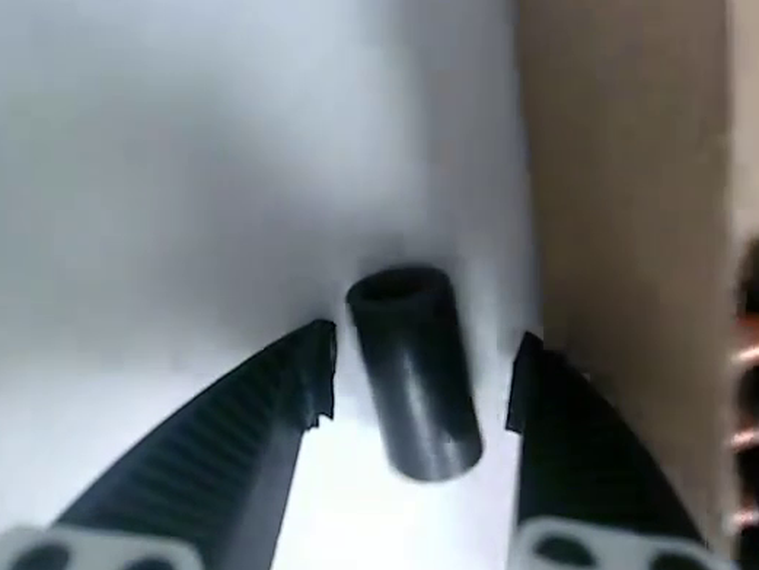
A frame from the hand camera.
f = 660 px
depth from camera for the cardboard box at 619,124
Report lengths in centimetres.
Answer: About 9.5 cm.
need width of the black sleeve at 413,372
Report lengths in centimetres.
Answer: About 2.0 cm.
What depth does the camera see the table at 108,124 at (centimetres)?
Answer: About 11.0 cm.
What's the overall length of the black sleeve at 413,372 (centimetres)?
Answer: About 4.4 cm.
